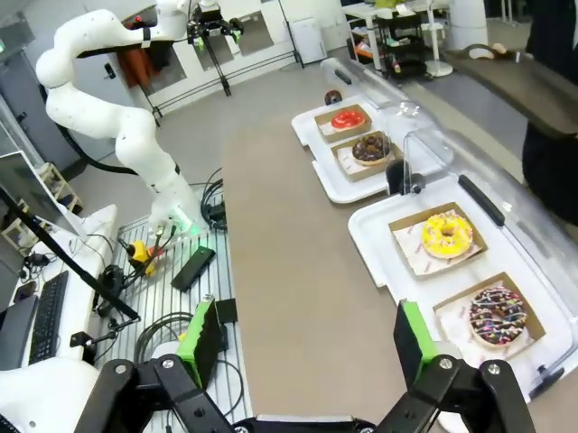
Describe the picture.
A gripper's view of a brown table with four donuts in small boxes on white trays with clear lids, and a white robot arm on the left.
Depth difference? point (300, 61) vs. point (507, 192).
3.55 meters
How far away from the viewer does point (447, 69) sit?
2.82 meters
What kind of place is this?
It looks like a robotics lab or workshop.
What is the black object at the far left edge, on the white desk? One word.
Keyboard
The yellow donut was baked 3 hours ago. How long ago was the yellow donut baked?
3 hours ago
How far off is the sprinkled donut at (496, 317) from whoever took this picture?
0.40 meters
